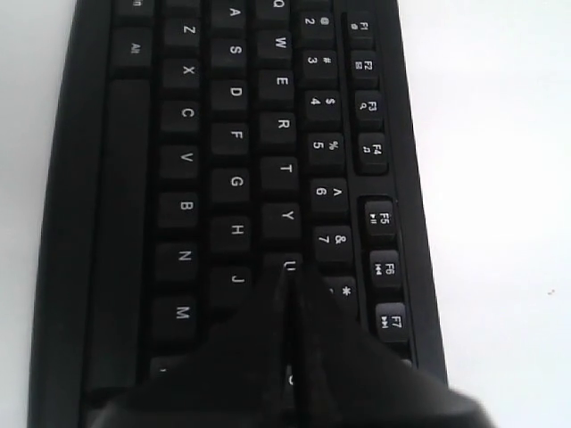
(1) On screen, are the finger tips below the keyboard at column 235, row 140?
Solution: yes
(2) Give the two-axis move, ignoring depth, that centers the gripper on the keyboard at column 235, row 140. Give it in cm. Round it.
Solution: left 2cm / up 3cm
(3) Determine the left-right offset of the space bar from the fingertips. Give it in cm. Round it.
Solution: left 6cm
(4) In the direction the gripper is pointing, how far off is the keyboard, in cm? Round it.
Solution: around 7cm
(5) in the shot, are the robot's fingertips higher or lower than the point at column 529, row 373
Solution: higher
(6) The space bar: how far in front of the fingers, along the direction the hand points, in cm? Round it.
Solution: around 4cm
